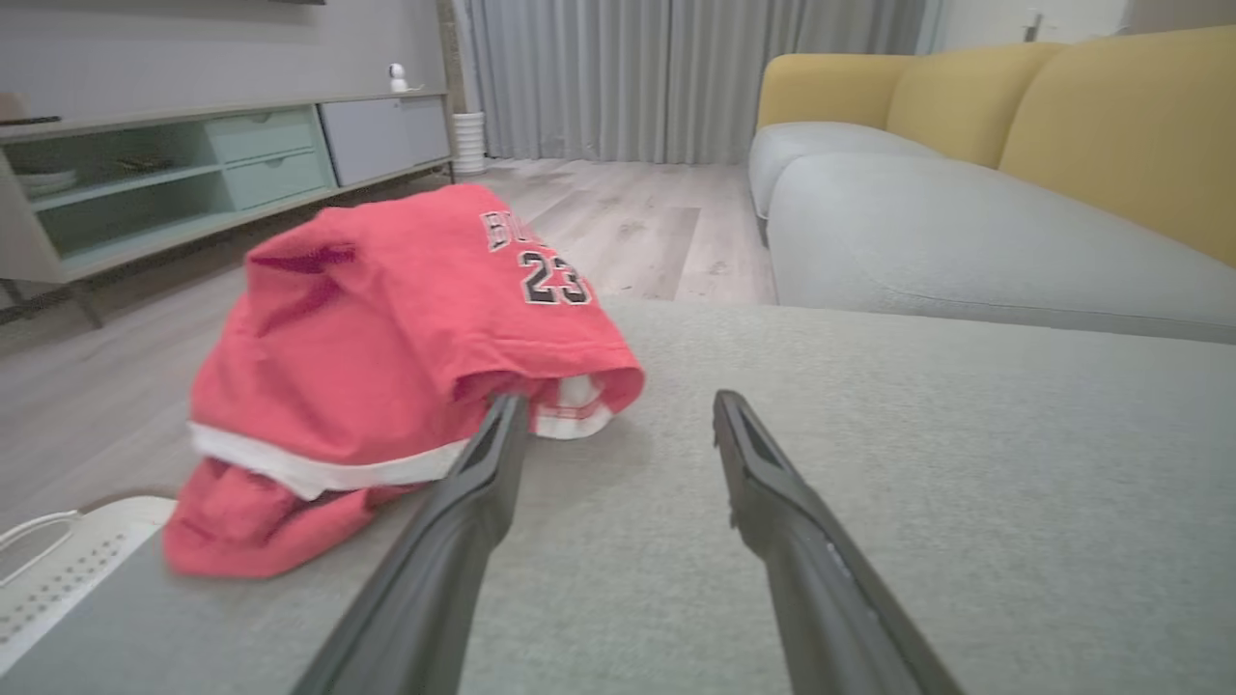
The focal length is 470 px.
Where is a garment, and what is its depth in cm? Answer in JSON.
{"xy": [413, 312], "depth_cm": 20.1}
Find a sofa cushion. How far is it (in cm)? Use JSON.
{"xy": [908, 235], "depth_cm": 64.7}
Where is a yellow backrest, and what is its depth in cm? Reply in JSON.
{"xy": [1122, 136], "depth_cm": 86.8}
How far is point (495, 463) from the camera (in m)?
0.08
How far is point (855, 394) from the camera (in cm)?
27.7
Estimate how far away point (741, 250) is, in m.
1.70
